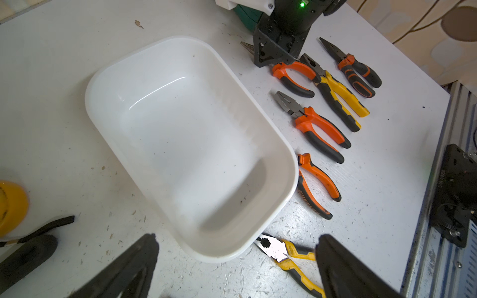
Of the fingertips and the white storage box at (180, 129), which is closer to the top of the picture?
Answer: The white storage box at (180, 129).
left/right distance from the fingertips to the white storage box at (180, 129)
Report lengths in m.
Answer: 0.09 meters left.
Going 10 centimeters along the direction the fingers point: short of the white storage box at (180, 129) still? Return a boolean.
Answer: True
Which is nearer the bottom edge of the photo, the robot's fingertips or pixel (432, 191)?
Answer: The robot's fingertips.
